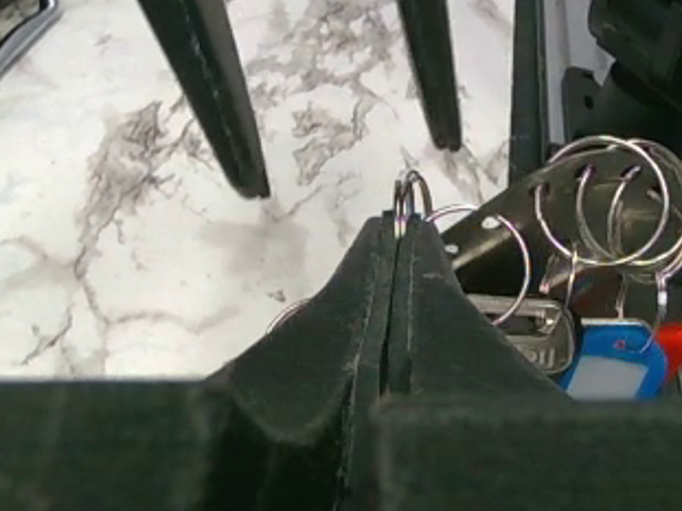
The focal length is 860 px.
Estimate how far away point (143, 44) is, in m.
0.526
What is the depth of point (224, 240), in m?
0.417
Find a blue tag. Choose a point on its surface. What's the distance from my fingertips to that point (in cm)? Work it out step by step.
Where the fingertips would meet: pixel (401, 243), depth ≈ 14.9 cm
Blue tag: pixel (619, 365), depth ≈ 16.7 cm
Ahead = object depth − fingertip depth = 16.7 − 14.9 = 1.8 cm
Right of the fingertips ≈ 4.2 cm
Down from the fingertips ≈ 2.6 cm
Distance = √(ahead² + right² + down²) = √(1.8² + 4.2² + 2.6²) = 5.3 cm
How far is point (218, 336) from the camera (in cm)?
37.3
